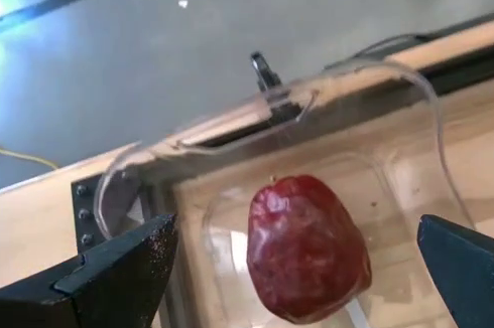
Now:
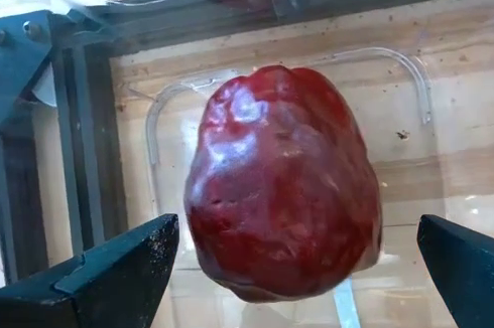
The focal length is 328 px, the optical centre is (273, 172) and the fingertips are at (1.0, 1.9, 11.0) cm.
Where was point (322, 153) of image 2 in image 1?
[323, 220]
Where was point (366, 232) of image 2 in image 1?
[358, 261]
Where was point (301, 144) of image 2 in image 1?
[311, 217]
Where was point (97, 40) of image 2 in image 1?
[167, 176]
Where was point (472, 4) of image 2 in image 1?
[395, 119]
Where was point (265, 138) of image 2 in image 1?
[291, 217]
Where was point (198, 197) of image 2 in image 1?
[258, 258]
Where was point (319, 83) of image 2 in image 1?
[314, 182]
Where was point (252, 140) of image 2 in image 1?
[284, 219]
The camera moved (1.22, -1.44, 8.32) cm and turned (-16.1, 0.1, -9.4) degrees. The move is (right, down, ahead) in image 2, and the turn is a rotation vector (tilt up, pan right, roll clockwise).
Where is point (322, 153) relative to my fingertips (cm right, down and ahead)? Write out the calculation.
Match in image 1: (323, 220)
Lens distortion: small
Without the rotation = (323, 220) rotated by (16.1, -0.1, 9.4) degrees = (321, 135)
Shift in y = 135 - 153 = -18 px
Pixels from centre = 135 - 172 = -37 px
Depth = (focal length × move down - pixels from centre × move ahead) / shift = (328 × (-1.44) - (-37) × 8.32) / (-18) = (-472.32 - (-307.84)) / (-18) = -164.48 / (-18) = 9.1 cm
Right of the camera = (x - centre x) × depth / focal length = (322 - 273) × 9.1 / 328 = 1.4 cm
Down from the camera = (y - centre y) × depth / focal length = (153 - 172) × 9.1 / 328 = -0.5 cm
From the fingertips = (right, down, depth) - fingertips = (1.4, -0.5, 9.1) - (1.0, 1.9, 11.0) = (0.4, -2.4, -1.9) cm
Between the fingers? no
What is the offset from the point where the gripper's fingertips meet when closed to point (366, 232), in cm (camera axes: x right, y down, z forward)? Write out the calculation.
Match in image 1: (358, 261)
Lens distortion: small
Without the rotation = (358, 261) rotated by (16.1, -0.1, 9.4) degrees = (346, 179)
Shift in y = 179 - 232 = -53 px
Pixels from centre = 179 - 172 = 7 px
Depth = (focal length × move down - pixels from centre × move ahead) / shift = (328 × (-1.44) - 7 × 8.32) / (-53) = (-472.32 - 58.24) / (-53) = -530.56 / (-53) = 10.0 cm
Right of the camera = (x - centre x) × depth / focal length = (366 - 273) × 10.0 / 328 = 2.8 cm
Down from the camera = (y - centre y) × depth / focal length = (232 - 172) × 10.0 / 328 = 1.8 cm
From the fingertips = (right, down, depth) - fingertips = (2.8, 1.8, 10.0) - (1.0, 1.9, 11.0) = (1.8, -0.1, -1.0) cm
Between the fingers? yes
